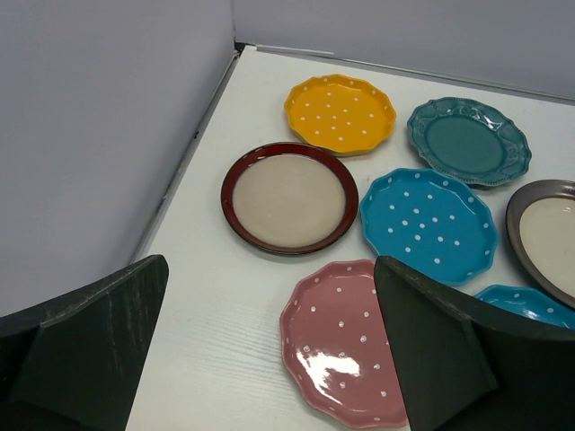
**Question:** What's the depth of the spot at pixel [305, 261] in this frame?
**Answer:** 19.1 inches

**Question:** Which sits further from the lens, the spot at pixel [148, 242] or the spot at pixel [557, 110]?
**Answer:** the spot at pixel [557, 110]

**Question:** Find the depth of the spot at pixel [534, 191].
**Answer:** 20.9 inches

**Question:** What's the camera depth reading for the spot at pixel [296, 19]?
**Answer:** 27.3 inches

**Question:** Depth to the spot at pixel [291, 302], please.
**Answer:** 17.0 inches

